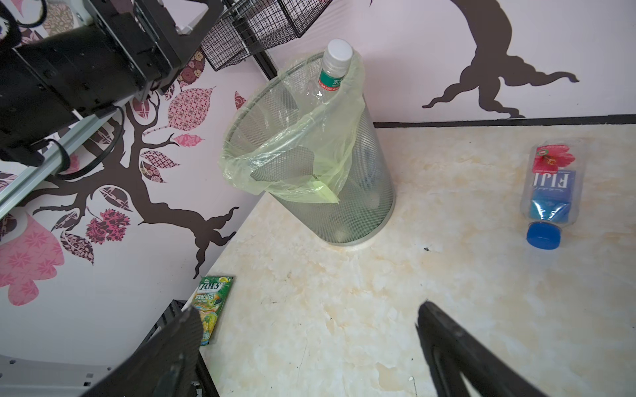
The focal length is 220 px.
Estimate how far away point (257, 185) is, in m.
0.295
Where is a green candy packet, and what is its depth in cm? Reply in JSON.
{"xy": [213, 290], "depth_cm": 58.3}
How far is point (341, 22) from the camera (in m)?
0.534
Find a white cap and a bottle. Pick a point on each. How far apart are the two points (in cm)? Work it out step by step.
White cap: pixel (339, 53), depth ≈ 31.7 cm
Bottle: pixel (551, 199), depth ≈ 29.8 cm
Offset in the image plane ≈ 34.2 cm
Depth offset = 31.7 − 29.8 = 1.9 cm
Total distance = √(offset in the image plane² + depth offset²) = √(34.2² + 1.9²) = 34.3 cm
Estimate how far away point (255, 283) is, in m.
0.552
